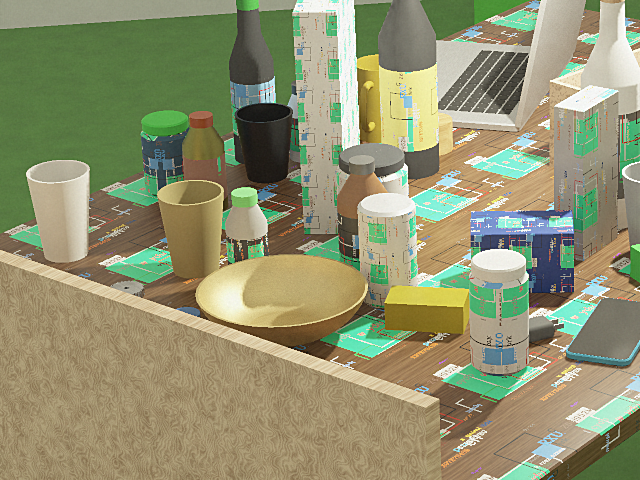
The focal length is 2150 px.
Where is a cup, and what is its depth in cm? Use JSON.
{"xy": [192, 226], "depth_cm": 253.9}
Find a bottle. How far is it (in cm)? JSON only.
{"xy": [204, 152], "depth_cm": 272.3}
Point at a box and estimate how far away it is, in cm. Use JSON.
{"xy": [588, 166], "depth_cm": 253.0}
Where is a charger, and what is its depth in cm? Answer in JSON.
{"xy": [543, 328], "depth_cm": 237.1}
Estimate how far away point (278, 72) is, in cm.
552.0
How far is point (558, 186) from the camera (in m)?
2.551
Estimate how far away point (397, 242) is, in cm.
243.3
